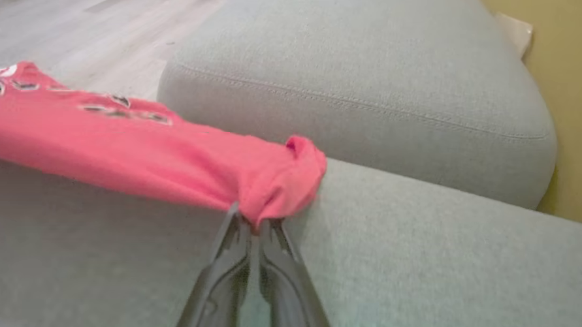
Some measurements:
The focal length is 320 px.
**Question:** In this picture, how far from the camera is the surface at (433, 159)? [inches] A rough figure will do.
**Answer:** ~17 inches

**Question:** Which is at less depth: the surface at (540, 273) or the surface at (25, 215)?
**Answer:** the surface at (25, 215)

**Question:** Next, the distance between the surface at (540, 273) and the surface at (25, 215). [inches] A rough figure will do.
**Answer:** ~12 inches

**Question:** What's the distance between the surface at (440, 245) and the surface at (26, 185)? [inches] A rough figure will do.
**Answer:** ~11 inches

